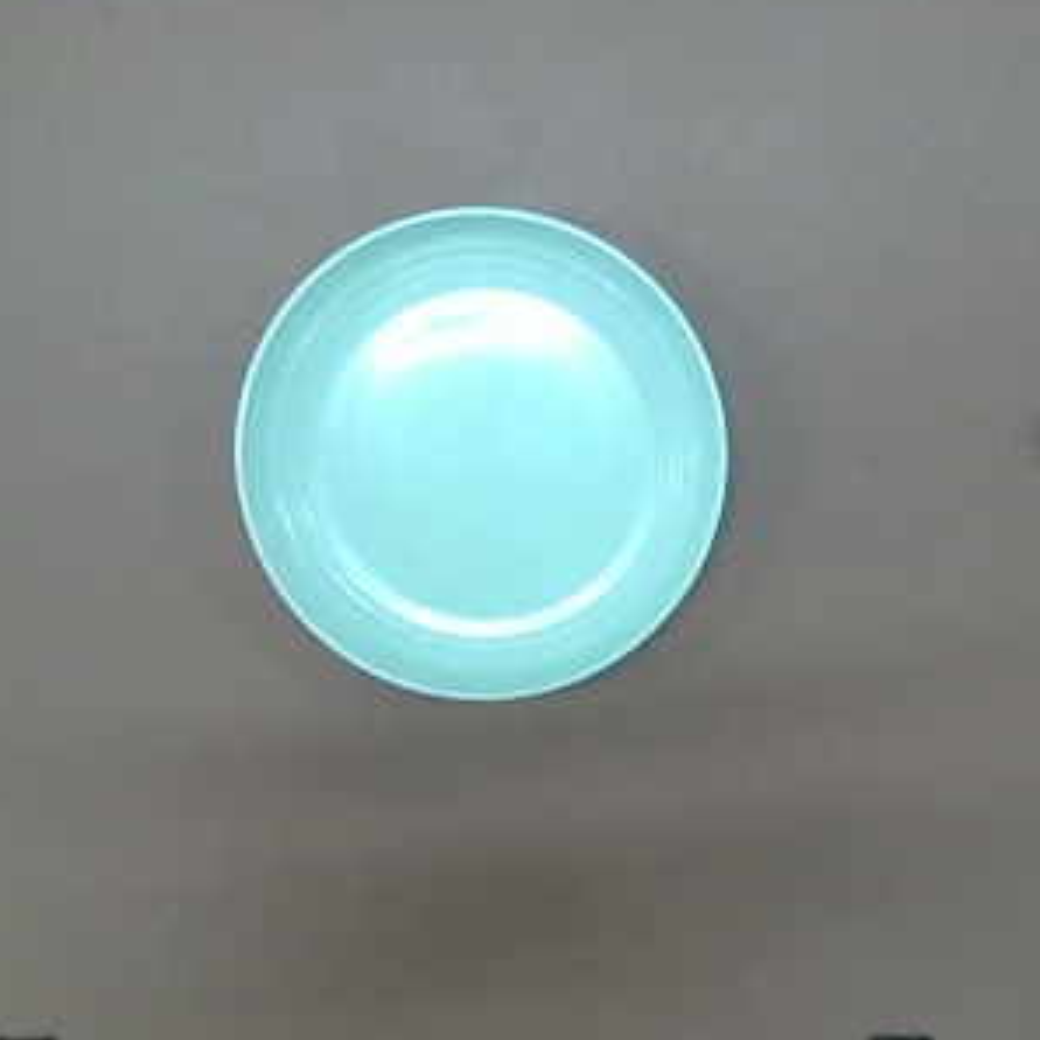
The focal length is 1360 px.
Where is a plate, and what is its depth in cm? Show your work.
Pixel: (484, 435)
Endpoints: (236, 453), (726, 453)
Size in the image = 726 - 236 = 490 px
Real size ≈ 19.7 cm
Distance from the camera = focal length * real size / size in the image = 1360 * 19.7 / 490 = 54.7 cm
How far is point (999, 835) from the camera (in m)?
0.588
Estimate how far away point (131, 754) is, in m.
0.583
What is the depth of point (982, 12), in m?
0.549
